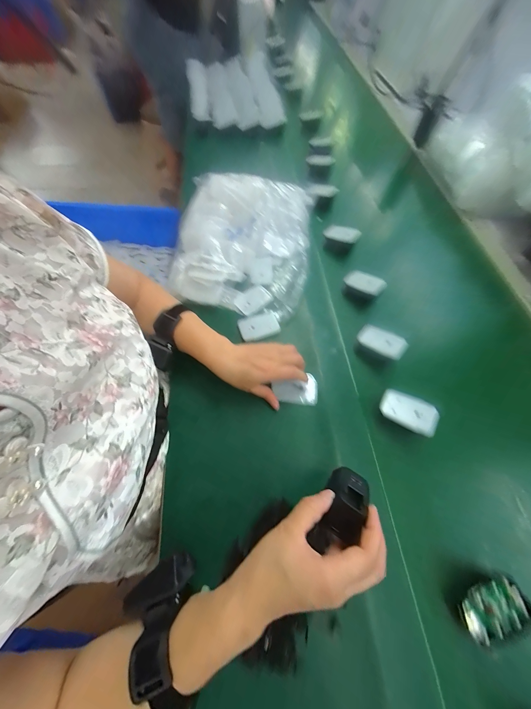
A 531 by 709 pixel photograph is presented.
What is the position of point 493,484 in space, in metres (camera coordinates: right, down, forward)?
(0.512, 0.292, 0.542)

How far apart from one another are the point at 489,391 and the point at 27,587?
74.3 cm

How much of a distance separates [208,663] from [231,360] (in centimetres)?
28.1

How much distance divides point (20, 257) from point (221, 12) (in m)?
1.259

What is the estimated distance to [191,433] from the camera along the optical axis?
1.192ft

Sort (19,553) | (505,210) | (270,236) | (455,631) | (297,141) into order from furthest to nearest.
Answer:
(297,141) > (505,210) > (270,236) > (455,631) > (19,553)

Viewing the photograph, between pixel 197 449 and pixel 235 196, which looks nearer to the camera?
pixel 197 449

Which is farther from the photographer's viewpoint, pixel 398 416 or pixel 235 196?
pixel 235 196

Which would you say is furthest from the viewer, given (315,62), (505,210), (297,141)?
(315,62)

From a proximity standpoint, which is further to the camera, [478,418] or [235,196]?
[478,418]

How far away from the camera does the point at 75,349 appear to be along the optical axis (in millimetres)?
187

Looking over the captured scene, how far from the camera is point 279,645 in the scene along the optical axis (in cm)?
25.9

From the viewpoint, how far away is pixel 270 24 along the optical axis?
83.0cm

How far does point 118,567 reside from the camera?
1.132ft

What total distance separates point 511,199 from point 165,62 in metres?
1.156

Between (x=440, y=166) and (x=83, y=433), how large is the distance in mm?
892

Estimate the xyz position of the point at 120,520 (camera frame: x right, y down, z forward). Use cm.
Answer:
(-13.0, 14.9, 21.6)

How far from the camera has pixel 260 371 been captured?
340 millimetres

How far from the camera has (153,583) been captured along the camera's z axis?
22.6 cm

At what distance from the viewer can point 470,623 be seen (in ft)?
0.847

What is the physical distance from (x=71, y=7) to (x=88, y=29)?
88mm

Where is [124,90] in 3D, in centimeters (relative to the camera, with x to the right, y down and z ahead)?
(-83.4, -156.2, 142.6)

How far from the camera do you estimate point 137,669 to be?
191mm
